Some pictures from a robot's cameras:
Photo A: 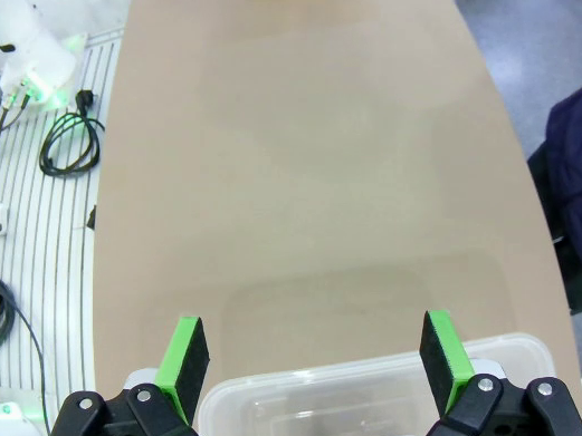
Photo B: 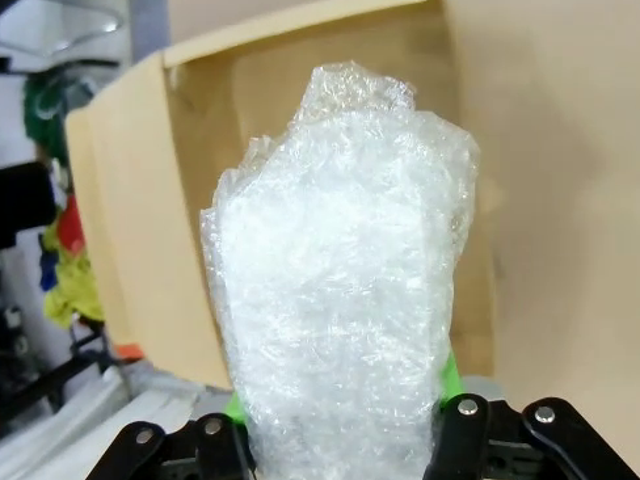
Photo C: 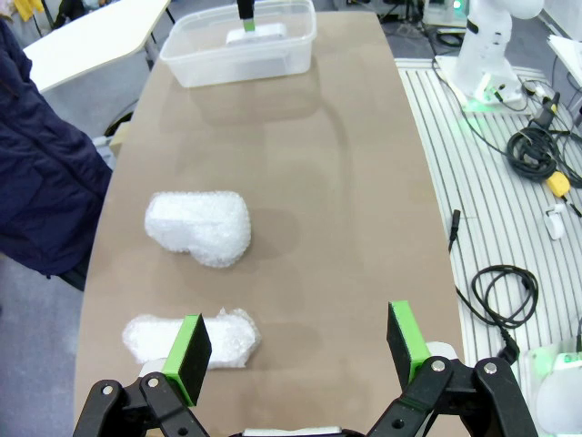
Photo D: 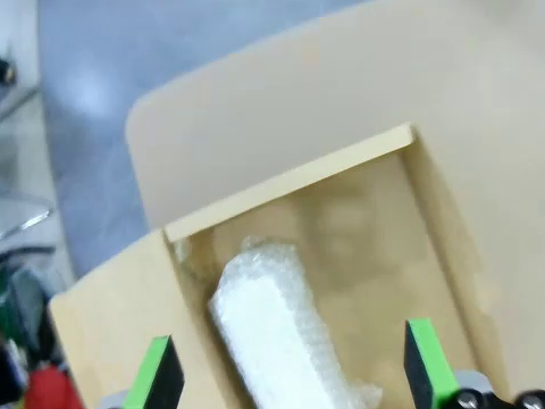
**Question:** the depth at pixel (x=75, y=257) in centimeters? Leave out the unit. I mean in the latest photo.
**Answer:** 144.0

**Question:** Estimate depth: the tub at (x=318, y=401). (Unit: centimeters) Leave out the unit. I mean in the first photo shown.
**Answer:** 42.3

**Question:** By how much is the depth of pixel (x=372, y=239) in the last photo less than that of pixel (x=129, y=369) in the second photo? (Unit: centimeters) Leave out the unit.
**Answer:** 142.3

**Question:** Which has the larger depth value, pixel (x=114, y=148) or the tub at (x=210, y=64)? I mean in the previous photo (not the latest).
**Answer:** pixel (x=114, y=148)

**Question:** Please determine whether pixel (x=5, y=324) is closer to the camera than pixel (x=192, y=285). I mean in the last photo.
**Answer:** no

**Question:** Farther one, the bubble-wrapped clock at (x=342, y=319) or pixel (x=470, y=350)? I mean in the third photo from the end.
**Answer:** pixel (x=470, y=350)

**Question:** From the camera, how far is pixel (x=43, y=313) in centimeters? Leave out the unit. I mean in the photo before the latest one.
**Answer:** 149.4

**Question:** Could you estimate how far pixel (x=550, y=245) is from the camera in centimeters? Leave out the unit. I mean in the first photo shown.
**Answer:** 44.4

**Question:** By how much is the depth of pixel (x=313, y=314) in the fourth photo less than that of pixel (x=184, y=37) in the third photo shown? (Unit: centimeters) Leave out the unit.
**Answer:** 38.1

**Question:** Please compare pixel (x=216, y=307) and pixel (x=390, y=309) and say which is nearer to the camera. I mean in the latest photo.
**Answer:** pixel (x=216, y=307)

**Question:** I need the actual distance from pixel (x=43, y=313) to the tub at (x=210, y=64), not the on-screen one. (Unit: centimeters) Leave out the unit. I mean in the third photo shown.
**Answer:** 179.4

